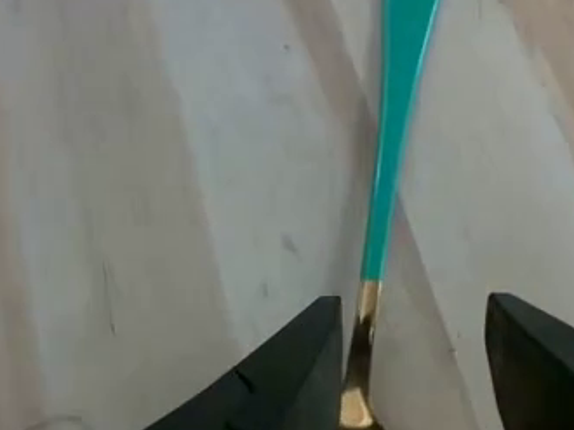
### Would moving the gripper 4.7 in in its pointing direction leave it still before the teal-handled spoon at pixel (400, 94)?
No.

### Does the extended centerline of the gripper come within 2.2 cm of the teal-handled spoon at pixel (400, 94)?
No.

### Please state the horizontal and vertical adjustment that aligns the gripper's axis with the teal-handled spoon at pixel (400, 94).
Left: 0.1 in, up: 1.5 in.

